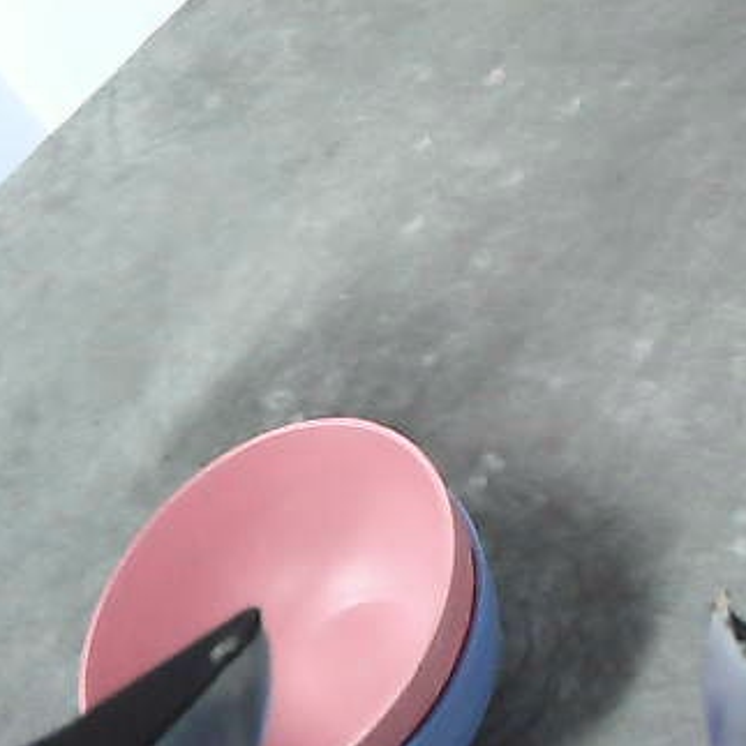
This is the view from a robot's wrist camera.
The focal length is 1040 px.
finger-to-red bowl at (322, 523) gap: 29.9 centimeters
